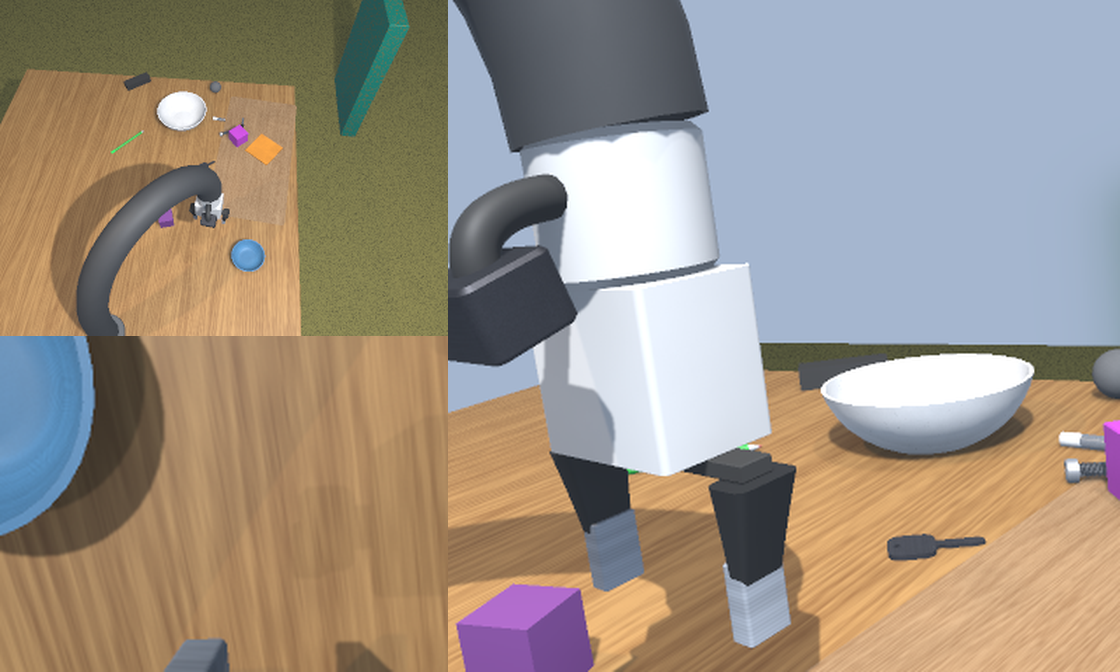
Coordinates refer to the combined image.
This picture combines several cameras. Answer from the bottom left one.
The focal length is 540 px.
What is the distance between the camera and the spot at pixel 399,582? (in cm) 17.9
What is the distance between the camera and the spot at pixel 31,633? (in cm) 20.8
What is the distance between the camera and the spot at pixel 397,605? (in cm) 18.0
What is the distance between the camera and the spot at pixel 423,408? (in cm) 16.9
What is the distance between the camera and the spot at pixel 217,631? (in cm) 19.4
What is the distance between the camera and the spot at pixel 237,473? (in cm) 18.4
